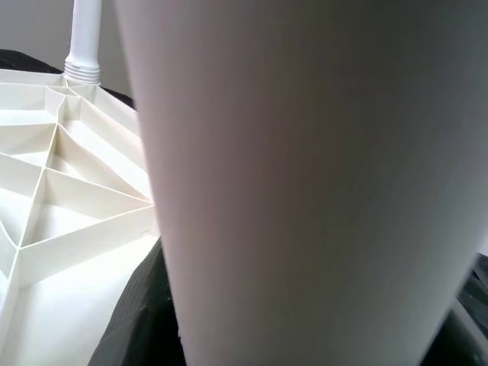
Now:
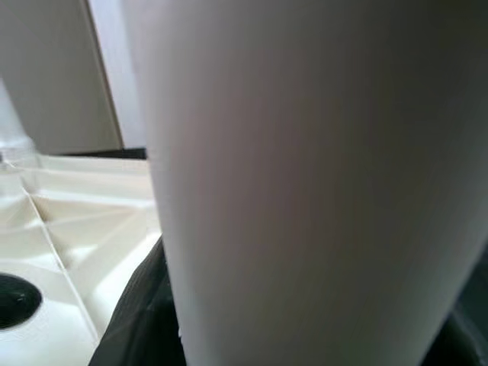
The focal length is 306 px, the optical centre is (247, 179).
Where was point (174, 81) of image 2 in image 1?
out of view
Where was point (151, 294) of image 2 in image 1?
on the gripper
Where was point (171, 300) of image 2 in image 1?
on the gripper
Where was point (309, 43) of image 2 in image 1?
out of view
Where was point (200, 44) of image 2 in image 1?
out of view
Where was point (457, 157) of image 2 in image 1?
out of view
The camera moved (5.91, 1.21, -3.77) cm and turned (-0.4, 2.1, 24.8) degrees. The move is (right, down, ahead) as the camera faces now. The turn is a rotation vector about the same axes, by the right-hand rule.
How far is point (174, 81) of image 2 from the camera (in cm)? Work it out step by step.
In image 1: out of view, so can't triangulate
Estimated depth ≈ 4.8 cm
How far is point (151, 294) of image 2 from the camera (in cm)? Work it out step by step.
In image 1: it moves with the camera, so can't triangulate
Estimated depth ≈ 6.0 cm
